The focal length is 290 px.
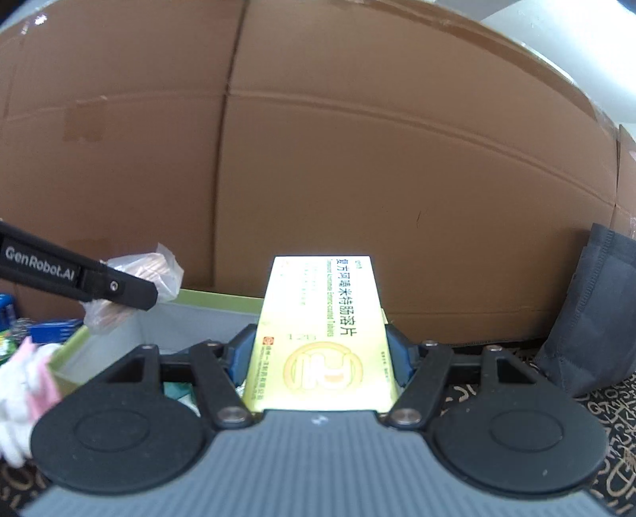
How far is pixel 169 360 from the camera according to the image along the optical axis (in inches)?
3.05

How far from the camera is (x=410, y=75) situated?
253 mm

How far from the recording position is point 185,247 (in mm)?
288

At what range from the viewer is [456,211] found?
30.4 centimetres

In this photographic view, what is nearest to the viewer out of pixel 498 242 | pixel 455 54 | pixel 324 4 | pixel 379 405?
pixel 379 405

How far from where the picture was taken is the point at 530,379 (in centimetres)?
6.1

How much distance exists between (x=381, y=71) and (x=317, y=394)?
0.288 m

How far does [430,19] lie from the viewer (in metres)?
0.233

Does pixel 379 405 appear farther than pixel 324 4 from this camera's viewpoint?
No

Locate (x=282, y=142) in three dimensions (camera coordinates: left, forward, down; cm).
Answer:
(3.5, 26.2, -10.7)

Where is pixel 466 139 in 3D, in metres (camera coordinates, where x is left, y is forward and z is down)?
(-0.164, 0.280, -0.129)

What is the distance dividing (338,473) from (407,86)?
1.034 ft

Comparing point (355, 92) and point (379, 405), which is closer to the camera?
point (379, 405)

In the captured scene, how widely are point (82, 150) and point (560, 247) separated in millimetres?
653

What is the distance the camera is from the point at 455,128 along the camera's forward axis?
0.900ft

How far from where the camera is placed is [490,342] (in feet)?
1.236

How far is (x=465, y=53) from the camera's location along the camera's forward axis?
0.248 meters

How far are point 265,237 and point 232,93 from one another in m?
0.147

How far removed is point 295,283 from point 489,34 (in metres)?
0.375

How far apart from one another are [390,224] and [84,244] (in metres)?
0.350

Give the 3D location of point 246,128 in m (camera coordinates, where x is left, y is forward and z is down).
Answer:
(0.068, 0.254, -0.120)

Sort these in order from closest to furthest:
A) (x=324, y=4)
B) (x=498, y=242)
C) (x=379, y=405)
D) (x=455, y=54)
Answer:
(x=379, y=405) → (x=324, y=4) → (x=455, y=54) → (x=498, y=242)
